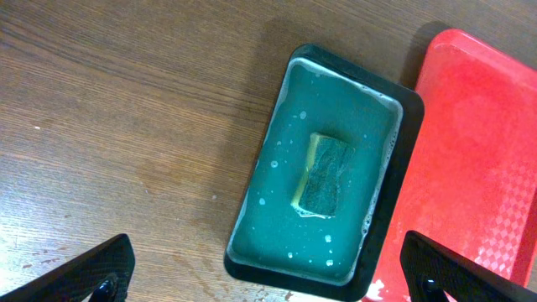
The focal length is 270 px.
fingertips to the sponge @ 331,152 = 24.7 centimeters
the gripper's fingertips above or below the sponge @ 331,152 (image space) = below
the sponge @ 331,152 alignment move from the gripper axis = 7.5 centimeters to the right; 7.2 centimeters down
